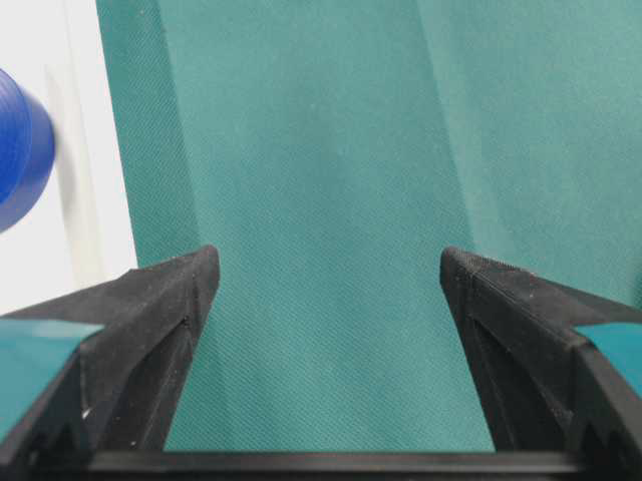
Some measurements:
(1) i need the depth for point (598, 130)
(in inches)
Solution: It's 9.7in away.
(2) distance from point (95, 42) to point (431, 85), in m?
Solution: It comes to 0.129m.
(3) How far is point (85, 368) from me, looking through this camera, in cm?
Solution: I'd estimate 9.6cm.
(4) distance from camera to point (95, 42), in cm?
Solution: It's 22.8cm away.
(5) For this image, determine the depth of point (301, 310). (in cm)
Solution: Maybe 24.6cm.
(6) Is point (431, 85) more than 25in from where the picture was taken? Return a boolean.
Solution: False
